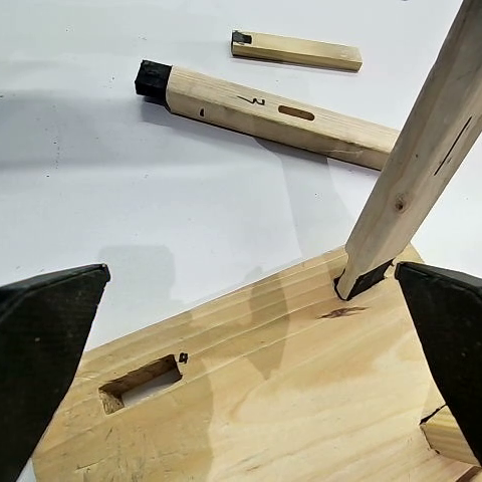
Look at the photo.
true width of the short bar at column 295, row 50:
0.03 m
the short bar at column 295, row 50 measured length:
0.13 m
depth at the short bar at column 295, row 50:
0.30 m
